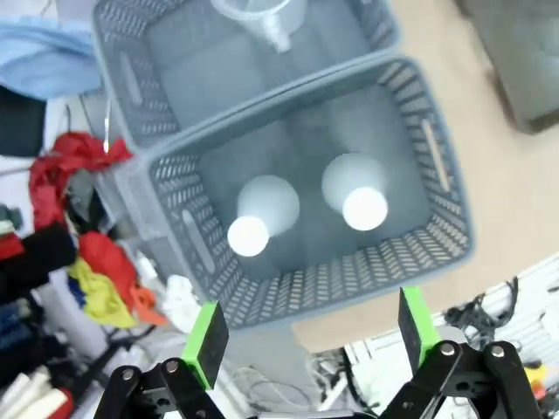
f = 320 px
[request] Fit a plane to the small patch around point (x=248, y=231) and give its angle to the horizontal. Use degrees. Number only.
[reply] 13
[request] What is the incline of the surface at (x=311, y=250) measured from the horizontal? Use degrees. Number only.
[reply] 3
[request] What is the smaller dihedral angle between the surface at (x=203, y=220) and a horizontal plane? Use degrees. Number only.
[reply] 88
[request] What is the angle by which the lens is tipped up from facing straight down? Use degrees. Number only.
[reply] 17
